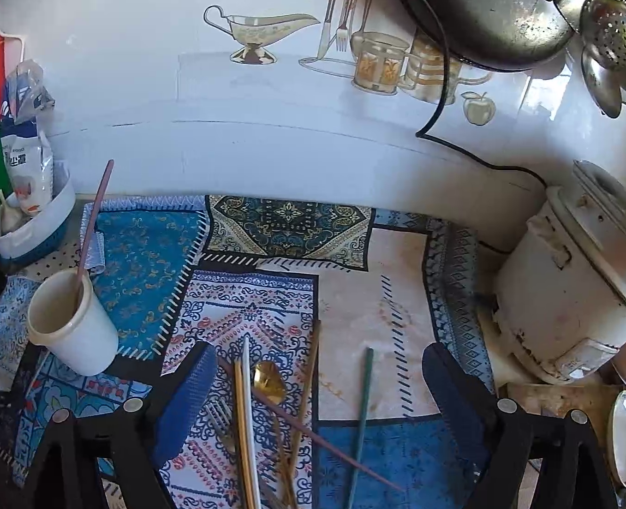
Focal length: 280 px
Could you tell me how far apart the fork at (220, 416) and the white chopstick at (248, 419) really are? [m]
Just about 0.033m.
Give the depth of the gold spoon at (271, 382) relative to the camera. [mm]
Roughly 266mm.
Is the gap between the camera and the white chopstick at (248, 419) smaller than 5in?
no
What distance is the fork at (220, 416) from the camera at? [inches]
It's 9.4in away.
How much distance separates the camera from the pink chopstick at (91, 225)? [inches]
Somewhere near 8.1in.
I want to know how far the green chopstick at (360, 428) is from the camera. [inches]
About 9.6in from the camera.
